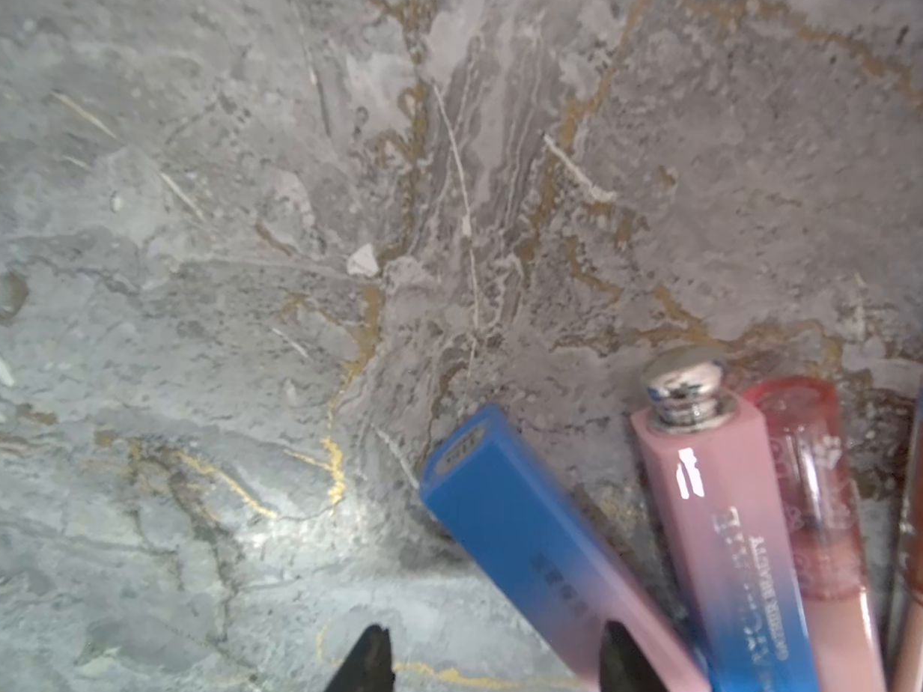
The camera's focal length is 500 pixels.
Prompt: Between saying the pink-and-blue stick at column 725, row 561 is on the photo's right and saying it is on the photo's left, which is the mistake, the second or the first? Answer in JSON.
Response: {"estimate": "the second"}

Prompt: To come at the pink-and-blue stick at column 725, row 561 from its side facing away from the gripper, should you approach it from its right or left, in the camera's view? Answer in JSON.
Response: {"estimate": "right"}

